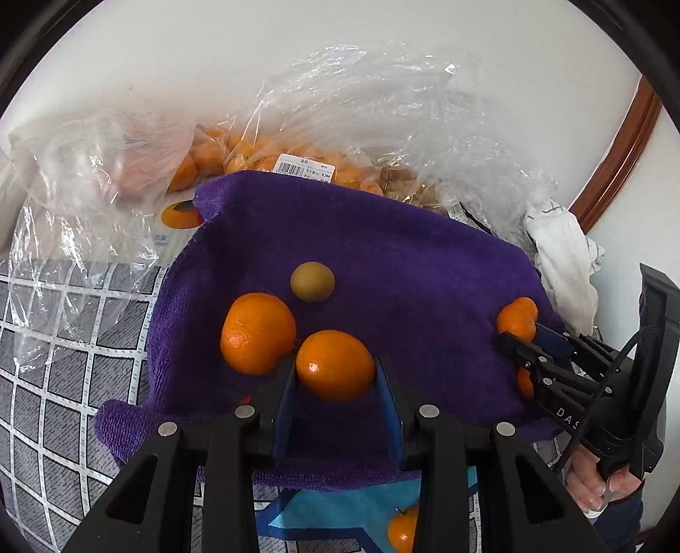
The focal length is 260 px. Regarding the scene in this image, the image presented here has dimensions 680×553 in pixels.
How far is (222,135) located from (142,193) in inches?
4.86

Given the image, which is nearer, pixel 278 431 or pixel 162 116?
pixel 278 431

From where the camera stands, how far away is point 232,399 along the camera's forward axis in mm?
120

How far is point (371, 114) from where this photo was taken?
23.9cm

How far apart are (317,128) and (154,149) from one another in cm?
16.4

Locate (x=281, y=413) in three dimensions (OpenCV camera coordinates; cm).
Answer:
(-1.7, 3.8, 7.7)

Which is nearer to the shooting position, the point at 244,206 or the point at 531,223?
the point at 244,206

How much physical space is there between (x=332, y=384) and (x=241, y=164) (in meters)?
0.22

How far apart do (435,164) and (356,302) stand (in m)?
0.21

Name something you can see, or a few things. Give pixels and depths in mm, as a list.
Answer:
- purple towel (382,264): 214 mm
- mandarin (335,364): 100 mm
- small greenish-brown round fruit (313,281): 160 mm

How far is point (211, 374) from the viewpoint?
0.12 meters

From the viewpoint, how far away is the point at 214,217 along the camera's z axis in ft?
0.42

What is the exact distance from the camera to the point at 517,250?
25.8 centimetres

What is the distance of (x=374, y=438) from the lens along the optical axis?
133 millimetres

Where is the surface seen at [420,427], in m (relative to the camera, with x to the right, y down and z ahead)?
(0.026, 0.040, 0.070)

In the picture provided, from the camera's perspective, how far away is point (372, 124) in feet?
0.81

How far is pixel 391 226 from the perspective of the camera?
22.7 cm

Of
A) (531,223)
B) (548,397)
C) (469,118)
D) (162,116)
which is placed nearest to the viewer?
(548,397)
